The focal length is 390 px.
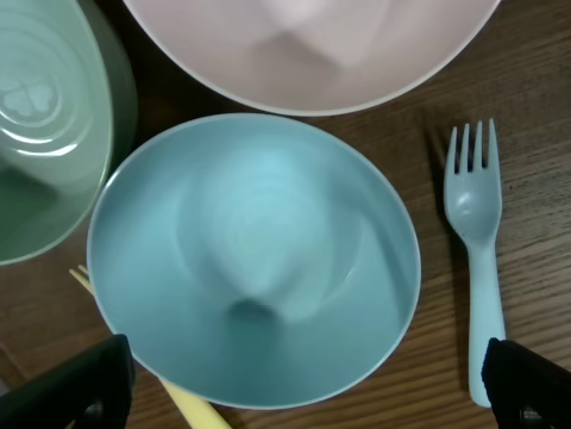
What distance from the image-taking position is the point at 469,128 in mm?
161

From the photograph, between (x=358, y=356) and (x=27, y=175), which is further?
(x=27, y=175)

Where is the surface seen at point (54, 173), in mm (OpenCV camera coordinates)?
(-105, -19, 184)

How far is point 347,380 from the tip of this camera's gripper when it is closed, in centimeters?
6.9

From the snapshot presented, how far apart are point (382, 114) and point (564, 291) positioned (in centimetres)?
13.0

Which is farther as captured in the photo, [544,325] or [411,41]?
[544,325]

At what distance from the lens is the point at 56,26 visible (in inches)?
6.40

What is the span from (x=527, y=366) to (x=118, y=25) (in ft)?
0.591

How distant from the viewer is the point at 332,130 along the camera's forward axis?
0.167 meters

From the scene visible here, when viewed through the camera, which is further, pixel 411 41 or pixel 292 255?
pixel 292 255

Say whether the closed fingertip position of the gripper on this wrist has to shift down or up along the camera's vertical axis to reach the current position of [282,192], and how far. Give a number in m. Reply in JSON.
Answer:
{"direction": "up", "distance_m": 0.044}

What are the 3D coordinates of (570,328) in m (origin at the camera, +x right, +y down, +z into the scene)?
(0.150, 0.060, 0.190)

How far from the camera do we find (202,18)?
0.485ft

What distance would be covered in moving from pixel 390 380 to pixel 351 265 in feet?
0.256

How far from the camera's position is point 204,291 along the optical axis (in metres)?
0.191

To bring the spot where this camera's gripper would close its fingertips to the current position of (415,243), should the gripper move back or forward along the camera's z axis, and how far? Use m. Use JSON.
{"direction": "forward", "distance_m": 0.038}

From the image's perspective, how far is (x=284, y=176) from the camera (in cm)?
17.3

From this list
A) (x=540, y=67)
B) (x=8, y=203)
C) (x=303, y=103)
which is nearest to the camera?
(x=303, y=103)

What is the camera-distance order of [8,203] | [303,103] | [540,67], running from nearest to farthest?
1. [303,103]
2. [540,67]
3. [8,203]

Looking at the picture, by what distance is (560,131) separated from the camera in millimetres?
158

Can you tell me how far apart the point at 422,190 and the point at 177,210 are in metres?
0.110

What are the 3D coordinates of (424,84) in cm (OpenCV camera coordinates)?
(5.8, -5.5, 15.7)

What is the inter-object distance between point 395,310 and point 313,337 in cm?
4.7

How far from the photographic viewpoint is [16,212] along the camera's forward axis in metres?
0.173

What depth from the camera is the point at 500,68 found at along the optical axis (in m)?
0.152

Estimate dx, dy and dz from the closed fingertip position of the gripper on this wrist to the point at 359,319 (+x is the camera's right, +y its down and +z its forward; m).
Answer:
(0.025, 0.012, 0.073)
